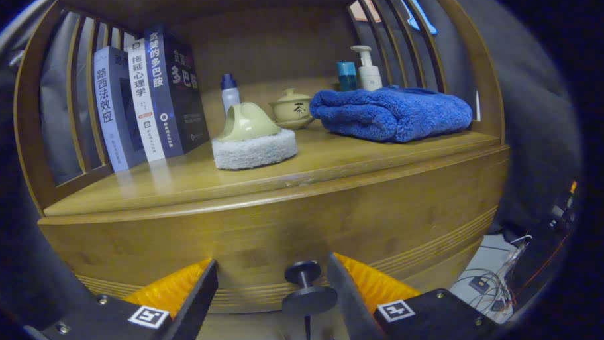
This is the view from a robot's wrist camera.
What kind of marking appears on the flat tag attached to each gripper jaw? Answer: A black-and-white square fiducial marker
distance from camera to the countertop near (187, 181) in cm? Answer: 16.0 cm
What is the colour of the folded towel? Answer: The folded towel is blue.
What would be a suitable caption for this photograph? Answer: Robotic gripper facing a wooden cabinet
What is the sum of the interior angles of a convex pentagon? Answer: The interior angles of a convex pentagon sum to 540 degrees.
